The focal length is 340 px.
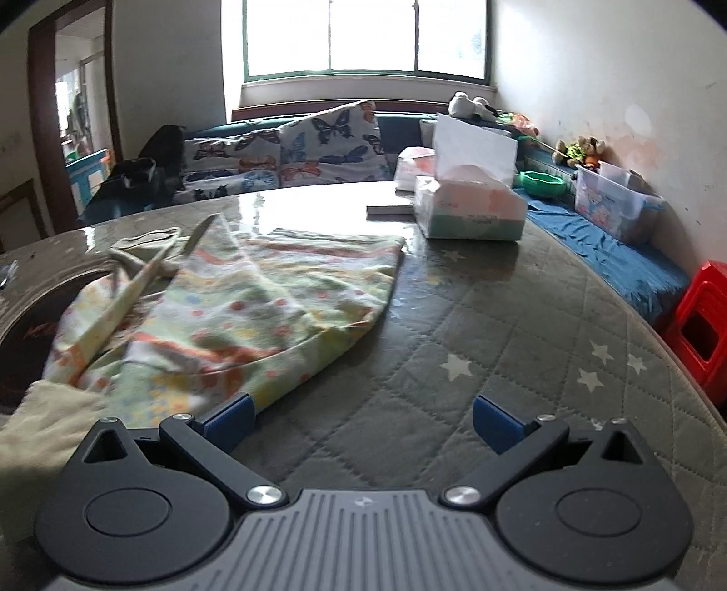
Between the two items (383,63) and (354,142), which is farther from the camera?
(383,63)

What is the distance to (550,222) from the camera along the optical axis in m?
1.267

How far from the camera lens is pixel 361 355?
225 millimetres

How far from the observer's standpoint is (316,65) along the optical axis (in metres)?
2.132

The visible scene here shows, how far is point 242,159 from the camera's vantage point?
1618 millimetres

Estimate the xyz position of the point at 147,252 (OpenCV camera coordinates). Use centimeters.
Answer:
(-25.0, -7.4, 33.0)

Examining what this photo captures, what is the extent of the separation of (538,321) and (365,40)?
9.389ft

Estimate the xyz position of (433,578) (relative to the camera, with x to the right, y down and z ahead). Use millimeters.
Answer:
(10, 37, 37)

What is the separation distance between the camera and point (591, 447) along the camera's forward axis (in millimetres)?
64

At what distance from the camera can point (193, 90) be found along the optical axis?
1.518 meters

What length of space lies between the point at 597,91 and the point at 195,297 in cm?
219.5

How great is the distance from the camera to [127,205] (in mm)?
1221

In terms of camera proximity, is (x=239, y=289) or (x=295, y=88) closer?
(x=239, y=289)

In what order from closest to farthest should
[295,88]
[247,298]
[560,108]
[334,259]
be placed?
[247,298]
[334,259]
[560,108]
[295,88]

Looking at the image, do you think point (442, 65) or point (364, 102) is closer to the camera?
point (364, 102)

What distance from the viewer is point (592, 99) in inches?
51.68

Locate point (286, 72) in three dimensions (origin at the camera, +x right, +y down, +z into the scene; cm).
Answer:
(-61.2, -193.5, 211.7)

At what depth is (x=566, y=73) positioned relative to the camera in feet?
4.692

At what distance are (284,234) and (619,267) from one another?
1193 millimetres

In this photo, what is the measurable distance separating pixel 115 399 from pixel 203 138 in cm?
195.9

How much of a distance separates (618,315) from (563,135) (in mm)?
2098

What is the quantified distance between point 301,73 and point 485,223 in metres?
2.625

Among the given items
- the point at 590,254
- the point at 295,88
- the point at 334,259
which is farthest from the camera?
the point at 295,88
